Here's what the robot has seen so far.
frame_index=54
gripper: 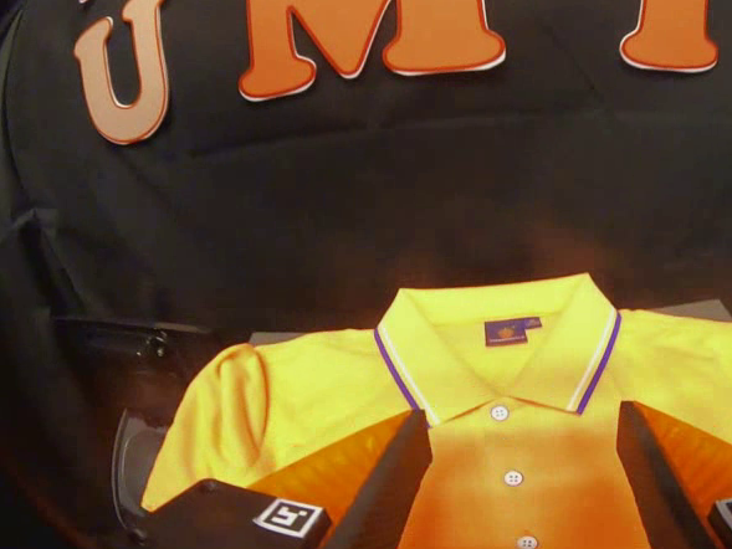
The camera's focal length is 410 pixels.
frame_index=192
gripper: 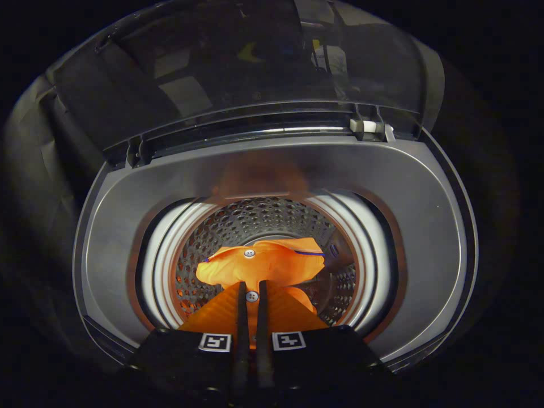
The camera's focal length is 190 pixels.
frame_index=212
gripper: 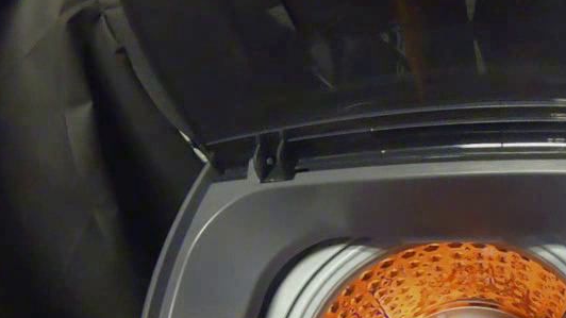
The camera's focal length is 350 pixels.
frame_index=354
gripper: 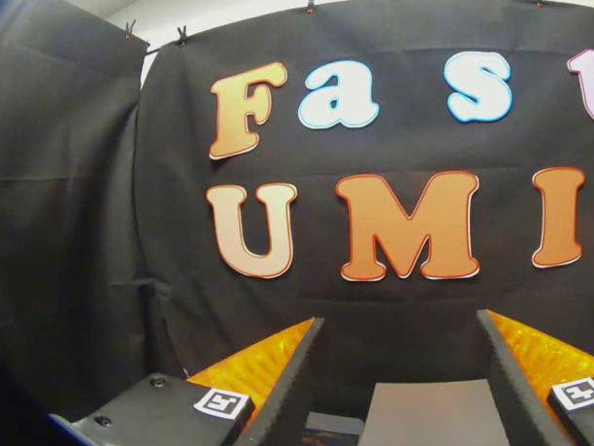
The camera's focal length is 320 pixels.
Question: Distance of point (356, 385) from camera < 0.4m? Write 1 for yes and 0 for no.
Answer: 0

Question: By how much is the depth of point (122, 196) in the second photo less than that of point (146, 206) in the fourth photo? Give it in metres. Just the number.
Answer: 1.035

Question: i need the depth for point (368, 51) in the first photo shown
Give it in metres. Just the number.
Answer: 0.496

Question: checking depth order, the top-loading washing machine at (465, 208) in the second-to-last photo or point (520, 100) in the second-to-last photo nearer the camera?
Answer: point (520, 100) in the second-to-last photo

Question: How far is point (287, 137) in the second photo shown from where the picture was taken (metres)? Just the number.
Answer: 0.146

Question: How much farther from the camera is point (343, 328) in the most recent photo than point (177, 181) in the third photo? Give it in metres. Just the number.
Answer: 0.216

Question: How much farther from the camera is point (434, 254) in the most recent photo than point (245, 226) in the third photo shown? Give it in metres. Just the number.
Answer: 0.590

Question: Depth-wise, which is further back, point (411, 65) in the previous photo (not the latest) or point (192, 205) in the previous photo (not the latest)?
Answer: point (192, 205) in the previous photo (not the latest)

